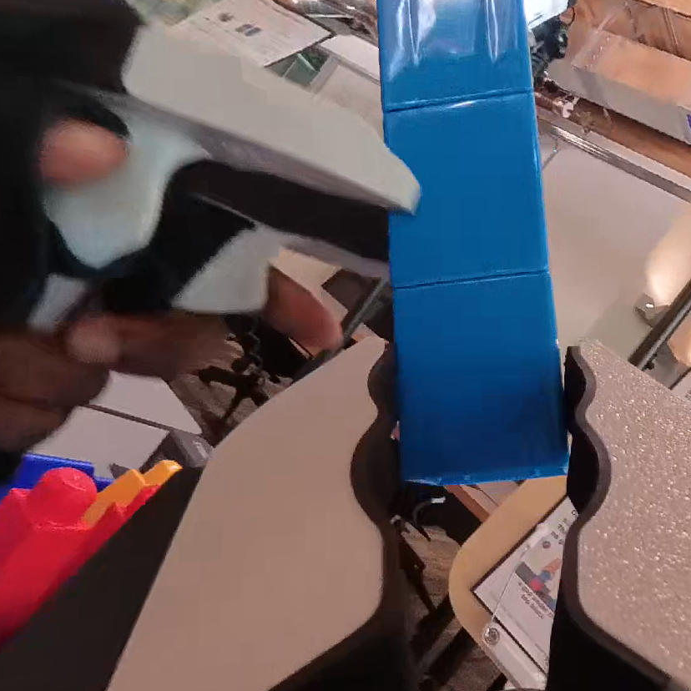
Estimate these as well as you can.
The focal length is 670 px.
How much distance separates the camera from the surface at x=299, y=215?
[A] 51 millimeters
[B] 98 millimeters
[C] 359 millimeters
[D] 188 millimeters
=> D
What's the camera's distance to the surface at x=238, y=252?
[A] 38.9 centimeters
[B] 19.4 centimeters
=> B
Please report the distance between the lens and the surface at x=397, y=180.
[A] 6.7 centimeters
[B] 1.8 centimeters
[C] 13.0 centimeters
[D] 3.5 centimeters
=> C
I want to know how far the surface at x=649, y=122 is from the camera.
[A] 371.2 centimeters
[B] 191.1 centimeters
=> A
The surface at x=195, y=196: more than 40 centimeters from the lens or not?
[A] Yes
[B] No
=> B
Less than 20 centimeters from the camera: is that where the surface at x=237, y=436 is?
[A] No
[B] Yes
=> B
